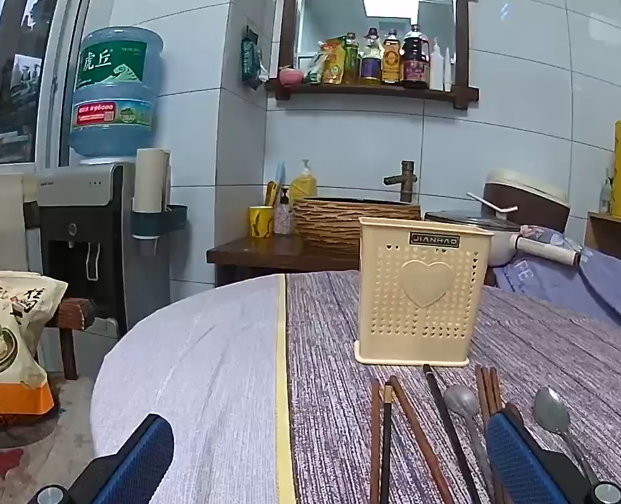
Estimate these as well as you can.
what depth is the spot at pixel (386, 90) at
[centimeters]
Approximately 127.4 centimeters.
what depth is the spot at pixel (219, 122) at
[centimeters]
Approximately 109.3 centimeters.
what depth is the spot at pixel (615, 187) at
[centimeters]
Approximately 106.4 centimeters.
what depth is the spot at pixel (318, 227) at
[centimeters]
Approximately 106.4 centimeters.
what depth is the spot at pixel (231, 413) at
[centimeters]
Approximately 30.6 centimeters.
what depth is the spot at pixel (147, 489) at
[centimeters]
Approximately 8.1 centimeters.
